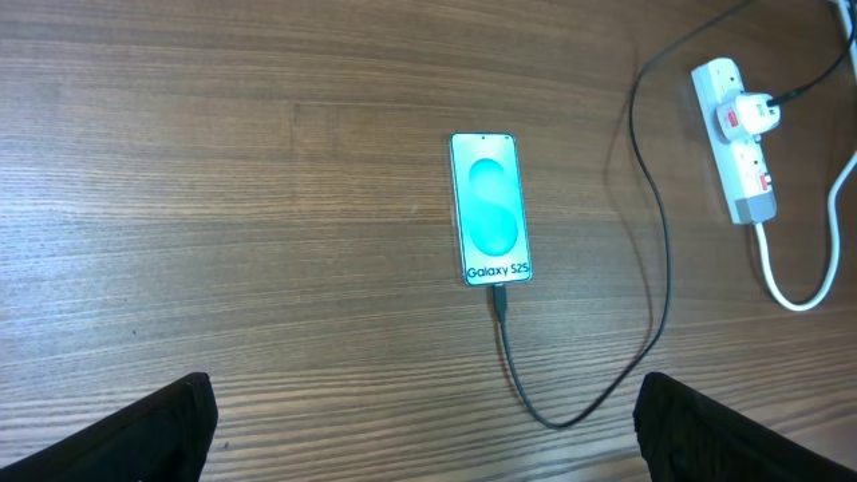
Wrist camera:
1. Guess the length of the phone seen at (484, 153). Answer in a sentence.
Measured along its longest side, the phone seen at (484, 153) is about 0.145 m.
